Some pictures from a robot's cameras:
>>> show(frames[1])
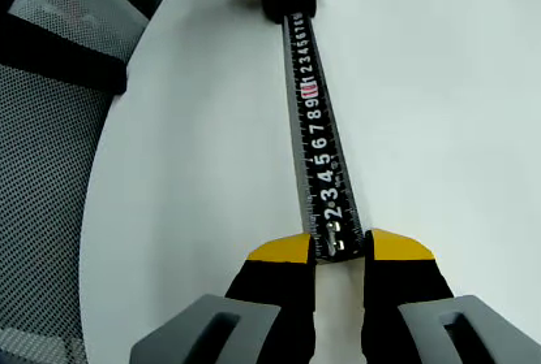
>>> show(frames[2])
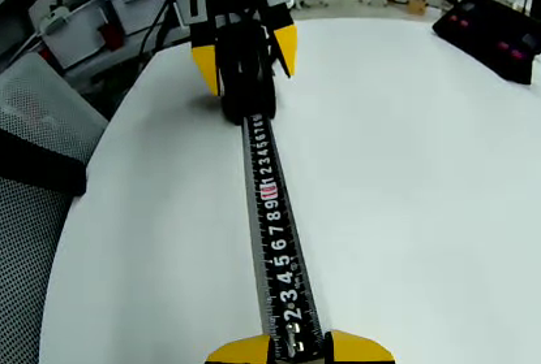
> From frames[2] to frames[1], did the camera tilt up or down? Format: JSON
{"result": "down"}
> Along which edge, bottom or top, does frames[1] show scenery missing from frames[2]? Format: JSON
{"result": "bottom"}
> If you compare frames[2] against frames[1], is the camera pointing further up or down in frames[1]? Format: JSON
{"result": "down"}
